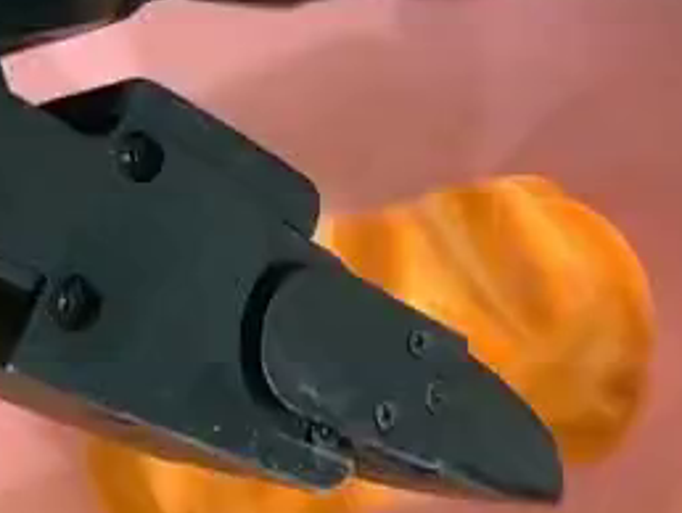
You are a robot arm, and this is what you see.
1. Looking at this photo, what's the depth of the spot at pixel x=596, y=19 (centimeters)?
approx. 21.5 centimetres
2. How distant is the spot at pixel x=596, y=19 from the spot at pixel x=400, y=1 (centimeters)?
approx. 4.4 centimetres
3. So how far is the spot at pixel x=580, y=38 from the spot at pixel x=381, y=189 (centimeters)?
approx. 6.1 centimetres
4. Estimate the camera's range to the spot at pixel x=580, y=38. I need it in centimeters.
approx. 21.9 centimetres
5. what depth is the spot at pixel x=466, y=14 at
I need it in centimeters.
approx. 22.6 centimetres
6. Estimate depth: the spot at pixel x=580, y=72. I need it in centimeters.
approx. 22.4 centimetres
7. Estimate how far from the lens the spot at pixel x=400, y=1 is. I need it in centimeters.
approx. 22.7 centimetres
